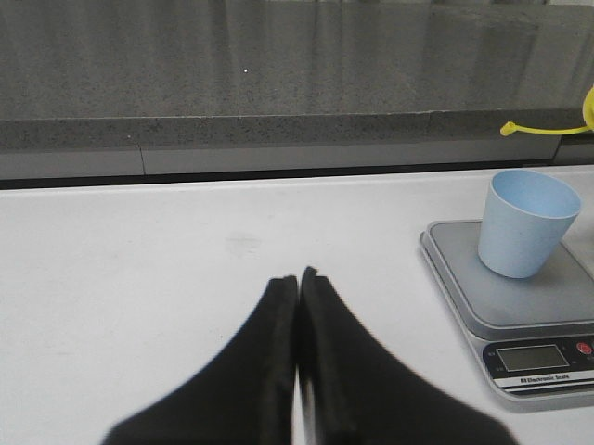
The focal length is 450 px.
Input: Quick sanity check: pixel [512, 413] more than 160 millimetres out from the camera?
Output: yes
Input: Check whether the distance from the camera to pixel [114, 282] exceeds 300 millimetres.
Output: yes
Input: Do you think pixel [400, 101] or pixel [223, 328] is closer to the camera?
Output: pixel [223, 328]
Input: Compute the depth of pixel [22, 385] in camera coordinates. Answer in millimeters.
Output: about 364 millimetres
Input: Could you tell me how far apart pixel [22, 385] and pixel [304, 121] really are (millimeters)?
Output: about 397 millimetres
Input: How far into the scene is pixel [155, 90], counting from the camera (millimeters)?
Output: about 615 millimetres
